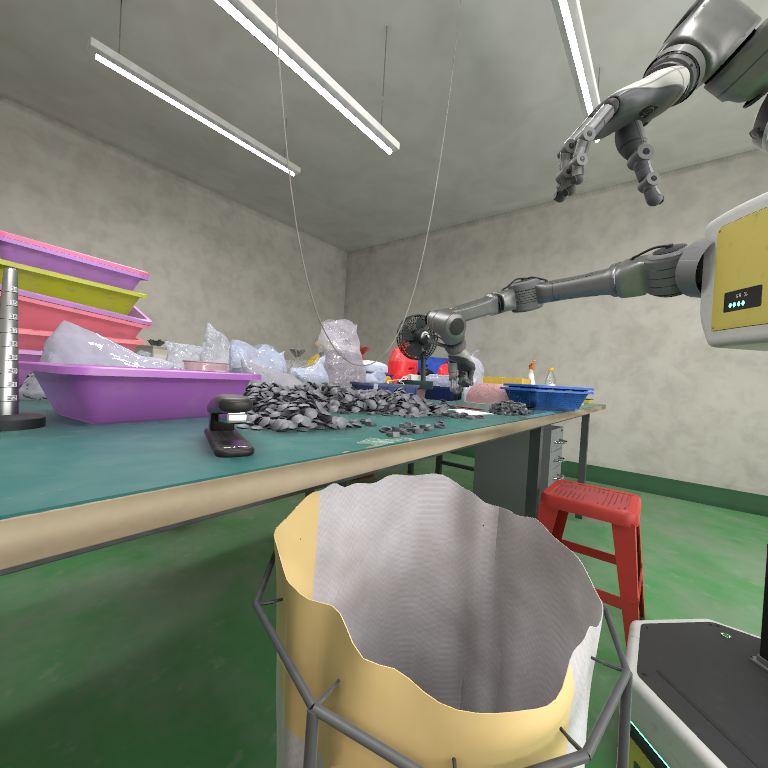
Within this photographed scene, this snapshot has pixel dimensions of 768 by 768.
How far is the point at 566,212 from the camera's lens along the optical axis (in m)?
3.373

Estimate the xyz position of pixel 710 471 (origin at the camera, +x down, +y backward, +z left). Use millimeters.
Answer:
(680, -2695, -2536)

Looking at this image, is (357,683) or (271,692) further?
(271,692)

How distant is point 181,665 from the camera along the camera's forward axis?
38.28 inches

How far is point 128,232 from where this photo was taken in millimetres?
3119

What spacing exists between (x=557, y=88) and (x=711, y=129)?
4.042 feet

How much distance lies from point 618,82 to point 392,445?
287.2cm

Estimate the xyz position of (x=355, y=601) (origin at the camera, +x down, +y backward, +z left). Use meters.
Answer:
(0.309, -0.493, 0.041)

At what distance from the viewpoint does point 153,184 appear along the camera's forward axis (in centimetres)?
324.8

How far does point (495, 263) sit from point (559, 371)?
4.468 ft

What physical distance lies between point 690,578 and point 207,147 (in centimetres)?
431.7

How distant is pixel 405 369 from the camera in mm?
2270

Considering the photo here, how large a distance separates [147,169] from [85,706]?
3917mm

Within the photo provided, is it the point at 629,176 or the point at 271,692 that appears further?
the point at 629,176

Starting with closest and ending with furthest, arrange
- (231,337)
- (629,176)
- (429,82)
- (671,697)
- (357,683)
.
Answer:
(357,683) < (671,697) < (429,82) < (629,176) < (231,337)

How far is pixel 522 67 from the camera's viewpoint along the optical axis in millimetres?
2033

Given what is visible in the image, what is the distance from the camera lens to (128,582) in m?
1.326

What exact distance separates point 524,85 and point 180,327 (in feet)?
11.362

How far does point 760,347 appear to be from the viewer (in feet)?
2.267

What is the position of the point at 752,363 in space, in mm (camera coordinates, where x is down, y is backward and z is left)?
(-152, -2568, -2727)

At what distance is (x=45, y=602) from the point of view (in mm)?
1191

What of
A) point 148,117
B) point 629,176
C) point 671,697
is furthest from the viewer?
point 629,176
